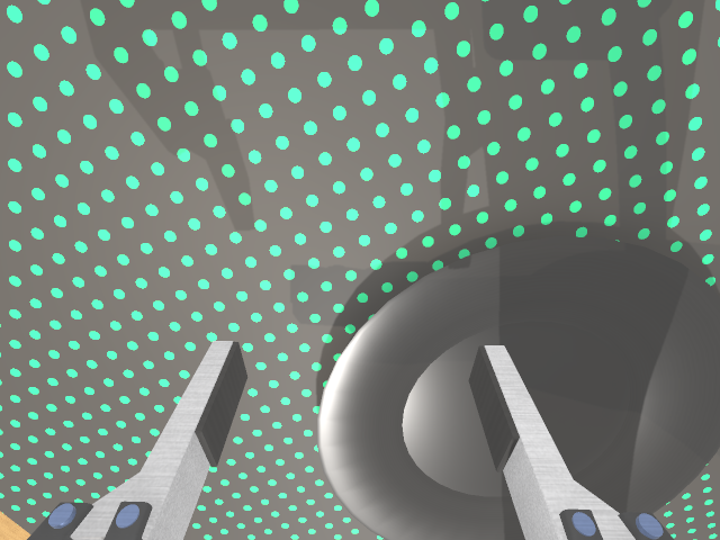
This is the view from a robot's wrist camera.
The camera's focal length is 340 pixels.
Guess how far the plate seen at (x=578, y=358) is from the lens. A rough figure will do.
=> 19 centimetres
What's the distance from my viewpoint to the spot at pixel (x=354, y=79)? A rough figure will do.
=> 14 centimetres
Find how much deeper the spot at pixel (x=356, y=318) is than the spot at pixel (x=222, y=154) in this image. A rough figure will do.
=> 3 centimetres
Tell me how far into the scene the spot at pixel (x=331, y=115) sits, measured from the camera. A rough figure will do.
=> 15 centimetres
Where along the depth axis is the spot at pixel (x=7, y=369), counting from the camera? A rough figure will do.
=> 20 centimetres
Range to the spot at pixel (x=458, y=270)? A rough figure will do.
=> 16 centimetres
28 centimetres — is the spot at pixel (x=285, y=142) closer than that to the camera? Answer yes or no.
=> yes
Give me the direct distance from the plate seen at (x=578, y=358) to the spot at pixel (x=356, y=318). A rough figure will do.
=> 13 centimetres
